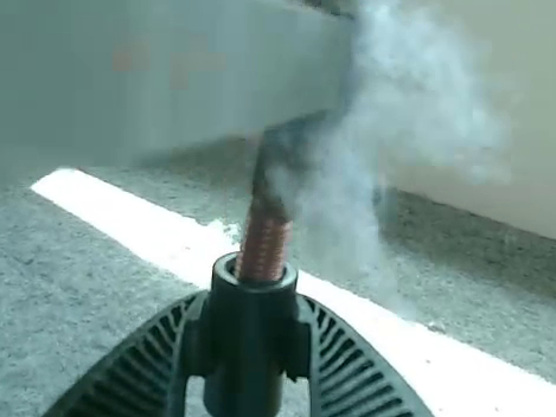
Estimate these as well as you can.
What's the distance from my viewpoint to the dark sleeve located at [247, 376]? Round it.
5 inches
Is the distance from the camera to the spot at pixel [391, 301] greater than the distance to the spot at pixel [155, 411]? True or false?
true
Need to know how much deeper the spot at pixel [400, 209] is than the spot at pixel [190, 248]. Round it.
3 inches
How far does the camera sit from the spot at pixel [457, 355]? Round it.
13 inches
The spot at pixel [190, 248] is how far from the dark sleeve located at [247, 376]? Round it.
11 inches
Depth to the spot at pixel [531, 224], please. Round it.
18 inches
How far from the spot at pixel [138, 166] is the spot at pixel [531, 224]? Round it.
14 inches
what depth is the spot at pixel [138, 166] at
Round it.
21 inches
